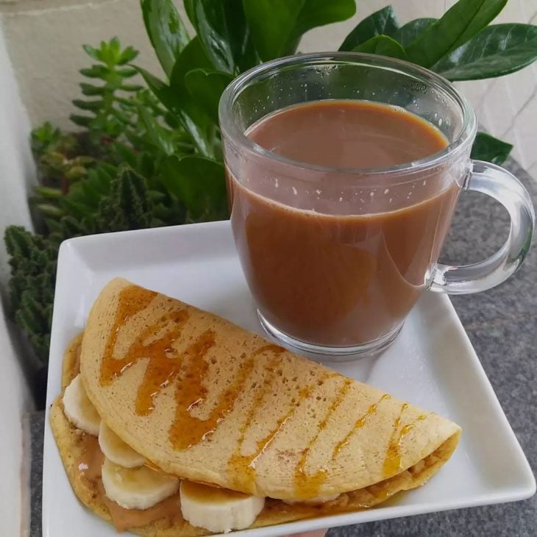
distance between the folded pancake located at <239, 414> and the banana slice located at <218, 507> (centimeters): 4
the folded pancake located at <239, 414> range from camera (centimeters): 33
estimated depth of the brown beverage (centimeters): 32
grip width for the brown beverage (centimeters): 8
